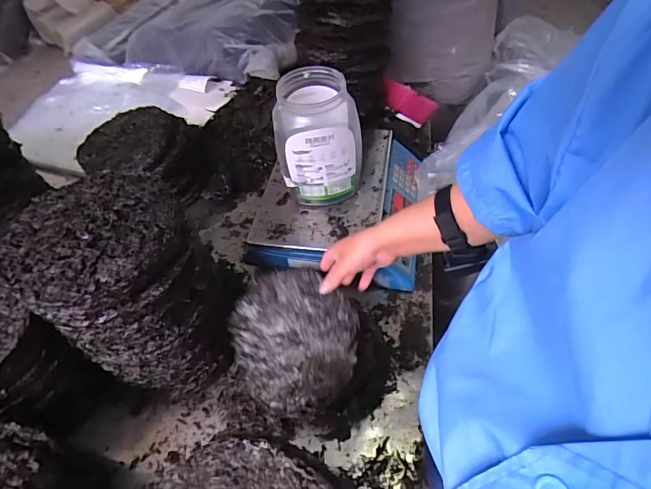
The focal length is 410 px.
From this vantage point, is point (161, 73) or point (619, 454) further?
point (161, 73)

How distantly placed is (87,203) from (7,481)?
31.0cm

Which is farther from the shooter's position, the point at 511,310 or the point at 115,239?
the point at 115,239

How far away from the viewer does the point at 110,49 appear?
1155mm

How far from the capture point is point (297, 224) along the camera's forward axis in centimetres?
73.6

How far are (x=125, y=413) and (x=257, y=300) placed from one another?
286 millimetres

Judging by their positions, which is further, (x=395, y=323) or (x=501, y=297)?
(x=395, y=323)

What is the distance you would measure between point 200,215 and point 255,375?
415 millimetres

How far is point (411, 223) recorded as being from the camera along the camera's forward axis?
19.34 inches

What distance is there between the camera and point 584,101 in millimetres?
245

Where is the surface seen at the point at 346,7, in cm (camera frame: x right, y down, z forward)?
(3.9, -44.4, 75.0)

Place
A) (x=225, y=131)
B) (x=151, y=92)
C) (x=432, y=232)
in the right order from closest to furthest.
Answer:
(x=432, y=232) < (x=225, y=131) < (x=151, y=92)

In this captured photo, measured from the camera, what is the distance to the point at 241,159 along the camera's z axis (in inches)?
37.18

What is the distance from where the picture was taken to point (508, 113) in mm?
381

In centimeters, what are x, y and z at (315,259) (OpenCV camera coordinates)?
(-1.8, 2.6, 71.9)

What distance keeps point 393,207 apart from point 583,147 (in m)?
0.541

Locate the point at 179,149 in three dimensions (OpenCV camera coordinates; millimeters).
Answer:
(-291, -189, 818)

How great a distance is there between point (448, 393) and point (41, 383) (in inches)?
21.76

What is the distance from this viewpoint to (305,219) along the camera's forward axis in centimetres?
74.2

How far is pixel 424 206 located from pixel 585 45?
9.32 inches

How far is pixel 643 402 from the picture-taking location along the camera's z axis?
0.180m

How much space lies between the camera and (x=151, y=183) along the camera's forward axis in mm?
531

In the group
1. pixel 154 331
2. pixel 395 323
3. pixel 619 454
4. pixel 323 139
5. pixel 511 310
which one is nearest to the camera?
pixel 619 454
